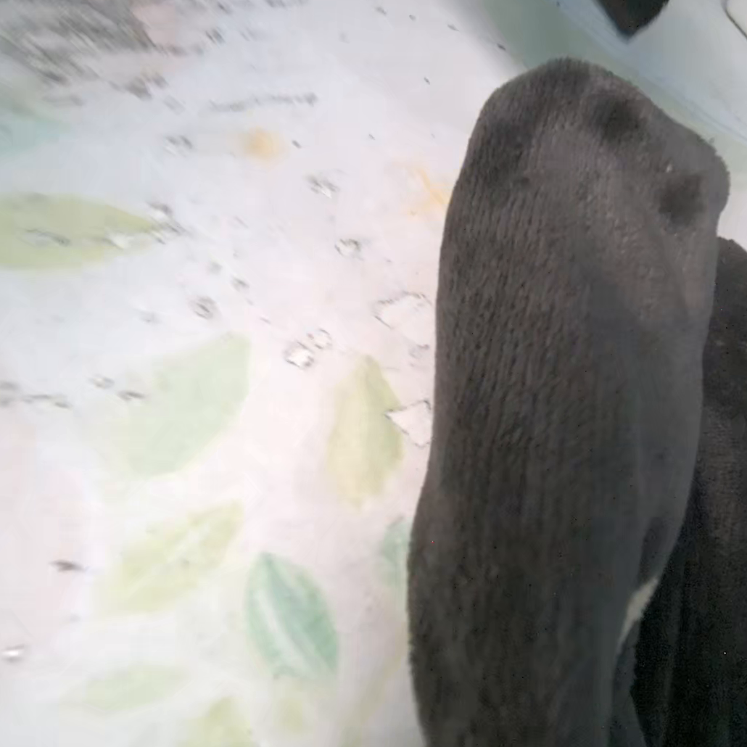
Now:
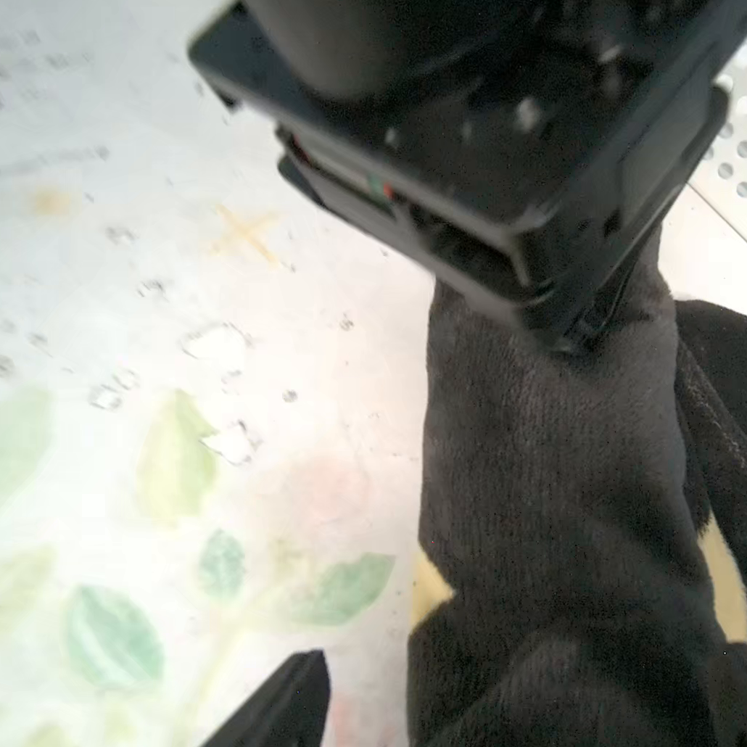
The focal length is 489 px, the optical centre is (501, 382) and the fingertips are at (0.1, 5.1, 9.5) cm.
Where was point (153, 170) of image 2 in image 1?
[357, 123]
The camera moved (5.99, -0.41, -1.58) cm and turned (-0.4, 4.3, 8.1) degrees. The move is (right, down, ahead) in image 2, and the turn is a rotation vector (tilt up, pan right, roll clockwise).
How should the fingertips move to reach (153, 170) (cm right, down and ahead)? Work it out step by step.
Same point in image 1: (357, 123)
Lens distortion: small
Without the rotation = (357, 123) rotated by (0.4, -4.3, -8.1) degrees = (279, 137)
Shift in x = 279 - 153 = 126 px
Pixels from centre = 279 - 501 = -222 px
Depth = (focal length × move right - pixels from centre × move ahead) / shift = (489 × 5.99 - (-222) × (-1.58)) / 126 = (2929.11 - 350.76) / 126 = 2578.35 / 126 = 20.5 cm
Right of the camera ≈ -14.7 cm
Down from the camera ≈ -8.3 cm
Offset = (right, down, depth) - fingertips = (-14.7, -8.3, 20.5) - (0.1, 5.1, 9.5) = (-14.8, -13.4, 11.0) cm
Between the fingers? no
